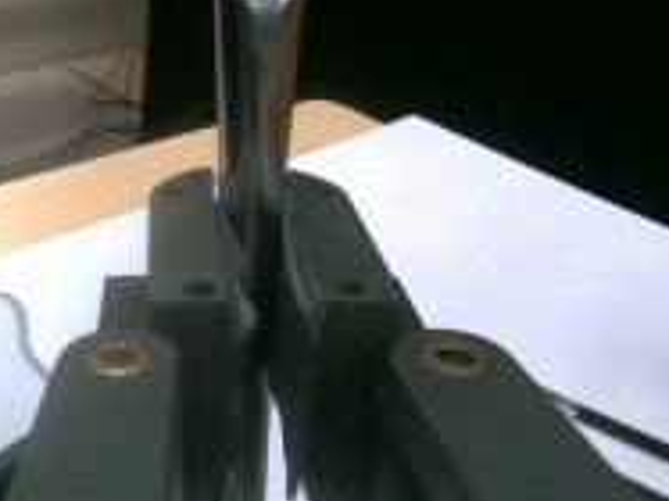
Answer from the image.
> If I'm looking through this camera, how far away is pixel column 127, row 406 (centimeters)? Reply in plain English.
Depth: 6 cm.
> what depth is pixel column 642, row 62 at
(Unit: centimeters) Reply in plain English.
The depth is 112 cm.
> Along the viewing direction, how far away is pixel column 606, row 137 (centimeters)? Reply in plain English.
It's about 118 cm away.
> When you look at this picture and think about how far things are from the camera, which would you say is nearer, pixel column 144, row 202 or pixel column 205, row 495? Reply in plain English.
The nearer one is pixel column 205, row 495.
> Estimate depth: pixel column 205, row 388. (Unit: centimeters) Reply in plain English.
8 cm.
> How far is pixel column 245, row 223 from me, looking through this camera (centimeters)? Reply in plain English.
9 cm, roughly.
> Please compute the straight-line distance between pixel column 127, row 406 and pixel column 642, row 62. (Unit: centimeters) Reply in plain English.
Roughly 117 cm in a straight line.
> How distant is pixel column 144, row 202 from pixel column 606, row 137 (centimeters)? Reply in plain English.
82 cm or so.
